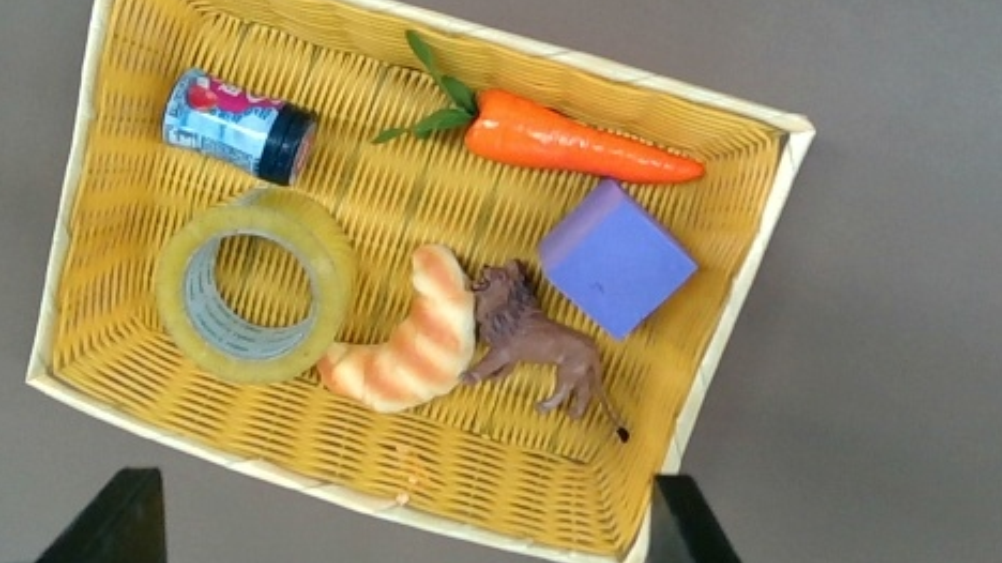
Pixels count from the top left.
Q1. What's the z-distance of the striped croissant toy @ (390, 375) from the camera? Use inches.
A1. About 19.9 in

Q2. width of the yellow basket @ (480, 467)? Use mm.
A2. About 381 mm

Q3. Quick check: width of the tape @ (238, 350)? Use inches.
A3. About 4.7 in

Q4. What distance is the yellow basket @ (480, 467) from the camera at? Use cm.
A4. About 52.5 cm

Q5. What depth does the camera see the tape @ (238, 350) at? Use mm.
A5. About 503 mm

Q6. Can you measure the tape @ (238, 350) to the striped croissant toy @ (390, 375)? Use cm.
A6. About 9.4 cm

